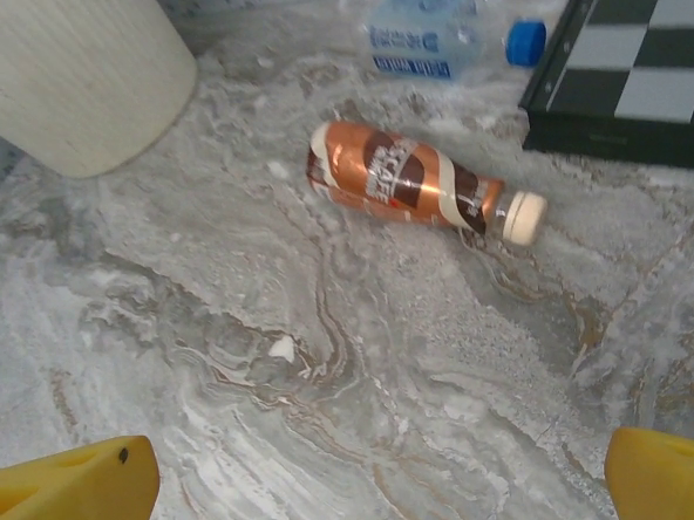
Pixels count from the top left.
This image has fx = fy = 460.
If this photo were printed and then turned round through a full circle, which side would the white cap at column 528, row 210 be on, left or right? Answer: right
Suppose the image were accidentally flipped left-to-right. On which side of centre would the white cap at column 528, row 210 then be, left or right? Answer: left
